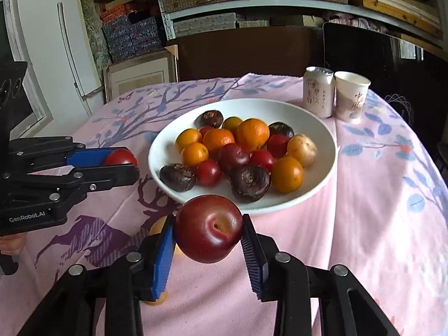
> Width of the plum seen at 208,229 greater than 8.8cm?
no
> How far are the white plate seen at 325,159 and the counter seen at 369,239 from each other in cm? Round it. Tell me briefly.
Around 11cm, point to point.
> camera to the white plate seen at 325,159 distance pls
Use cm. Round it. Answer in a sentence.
I'd estimate 22cm.
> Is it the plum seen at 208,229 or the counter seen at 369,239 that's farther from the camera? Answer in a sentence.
The counter is deeper.
